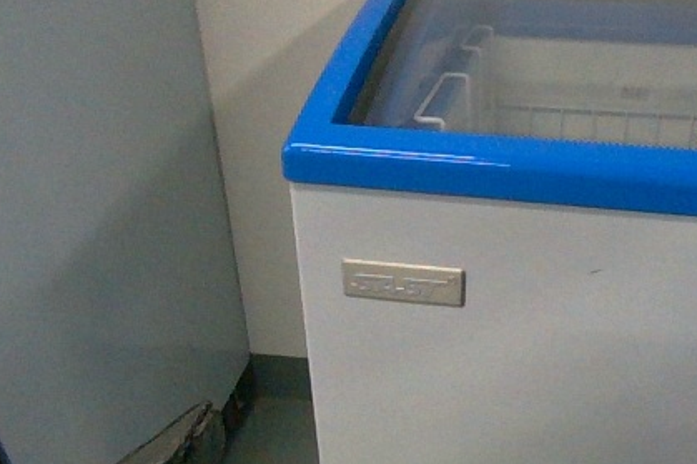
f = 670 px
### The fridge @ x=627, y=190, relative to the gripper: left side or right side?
right

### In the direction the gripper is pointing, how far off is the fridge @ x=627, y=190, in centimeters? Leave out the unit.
23.2

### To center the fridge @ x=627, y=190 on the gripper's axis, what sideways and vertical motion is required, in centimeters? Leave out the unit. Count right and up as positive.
(9.2, -5.1)

